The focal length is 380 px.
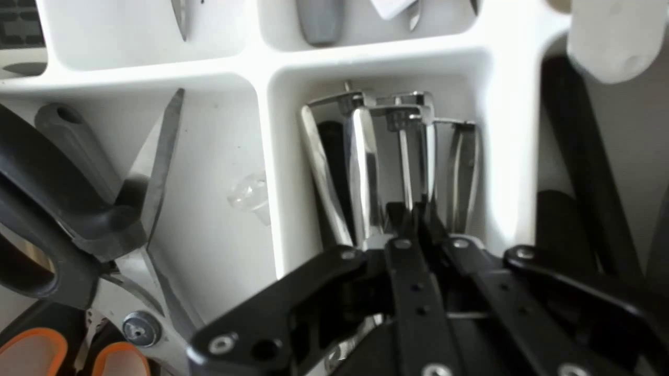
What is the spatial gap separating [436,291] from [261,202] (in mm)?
109

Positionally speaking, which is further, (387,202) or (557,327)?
(387,202)

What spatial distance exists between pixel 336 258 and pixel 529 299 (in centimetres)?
5.3

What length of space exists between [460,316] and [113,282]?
6.17 inches

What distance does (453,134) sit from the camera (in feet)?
0.561

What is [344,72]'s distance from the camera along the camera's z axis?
0.508 ft

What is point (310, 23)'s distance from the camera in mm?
170

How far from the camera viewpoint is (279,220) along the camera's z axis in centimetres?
16.1

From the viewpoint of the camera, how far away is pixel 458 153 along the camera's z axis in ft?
0.560

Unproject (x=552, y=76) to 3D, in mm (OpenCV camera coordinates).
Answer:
(85, -45, 151)

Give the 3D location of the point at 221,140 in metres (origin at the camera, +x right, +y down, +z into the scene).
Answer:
(-0.061, -0.026, 0.202)

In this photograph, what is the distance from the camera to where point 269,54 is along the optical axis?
0.478ft

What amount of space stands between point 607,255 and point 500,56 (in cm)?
10.1

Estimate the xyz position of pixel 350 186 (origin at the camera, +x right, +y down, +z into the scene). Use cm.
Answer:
(0.6, -0.2, 17.2)

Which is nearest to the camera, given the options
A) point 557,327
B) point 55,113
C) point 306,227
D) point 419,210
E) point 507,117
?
point 557,327

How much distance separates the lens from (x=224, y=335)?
87 mm

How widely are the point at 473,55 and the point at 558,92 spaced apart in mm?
43

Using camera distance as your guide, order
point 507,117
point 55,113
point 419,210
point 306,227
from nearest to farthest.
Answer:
point 507,117
point 419,210
point 306,227
point 55,113

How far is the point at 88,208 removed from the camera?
0.166m

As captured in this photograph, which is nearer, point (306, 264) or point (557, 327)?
point (557, 327)

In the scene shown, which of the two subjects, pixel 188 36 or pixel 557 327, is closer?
pixel 557 327

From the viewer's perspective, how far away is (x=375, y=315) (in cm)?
13.7

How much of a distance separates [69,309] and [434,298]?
0.659 ft
